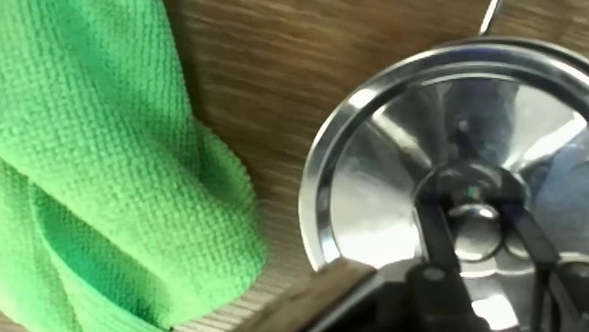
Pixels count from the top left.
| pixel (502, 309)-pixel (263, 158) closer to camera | pixel (502, 309) |
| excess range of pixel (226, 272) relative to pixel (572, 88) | 28 mm |
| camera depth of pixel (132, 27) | 187 mm |
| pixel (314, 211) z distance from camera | 187 mm |
